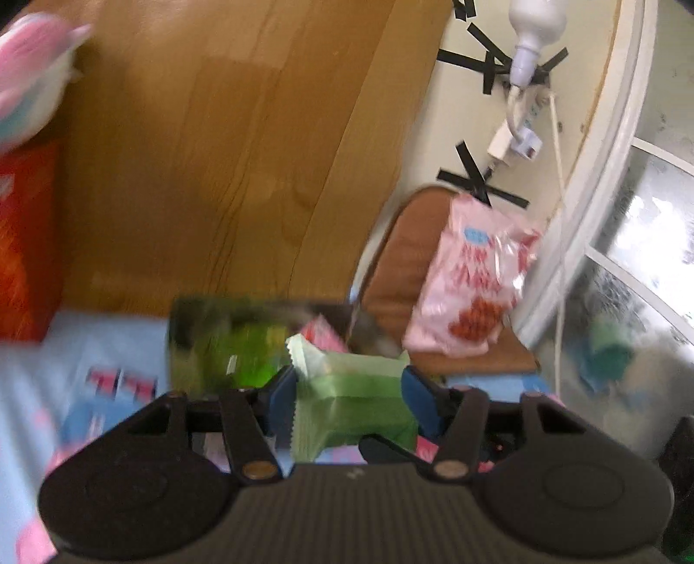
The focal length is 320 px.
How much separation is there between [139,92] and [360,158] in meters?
0.262

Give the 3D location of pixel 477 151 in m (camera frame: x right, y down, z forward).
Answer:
(0.180, -0.216, 0.418)

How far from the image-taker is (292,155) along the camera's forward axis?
32.4 centimetres

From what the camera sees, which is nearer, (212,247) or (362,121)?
(362,121)

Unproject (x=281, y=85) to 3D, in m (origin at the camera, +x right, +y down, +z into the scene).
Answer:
(-0.075, -0.217, 0.273)

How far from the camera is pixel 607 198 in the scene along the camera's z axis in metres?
0.481

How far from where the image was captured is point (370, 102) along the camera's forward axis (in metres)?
0.313

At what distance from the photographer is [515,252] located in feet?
1.448

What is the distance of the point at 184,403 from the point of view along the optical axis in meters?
0.083

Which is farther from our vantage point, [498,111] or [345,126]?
[498,111]

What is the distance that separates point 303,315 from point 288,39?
287mm

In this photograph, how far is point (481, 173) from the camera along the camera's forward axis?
17.36 inches

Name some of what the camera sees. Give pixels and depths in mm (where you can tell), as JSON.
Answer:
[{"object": "green snack packet", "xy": [351, 391]}, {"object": "bedsheet", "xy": [109, 343], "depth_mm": 264}]

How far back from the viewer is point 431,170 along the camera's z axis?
1.355ft

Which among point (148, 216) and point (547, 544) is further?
point (148, 216)

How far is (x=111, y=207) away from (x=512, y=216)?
1.749ft

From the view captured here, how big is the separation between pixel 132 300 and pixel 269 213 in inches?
7.98

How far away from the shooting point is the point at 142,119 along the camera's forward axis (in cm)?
24.0
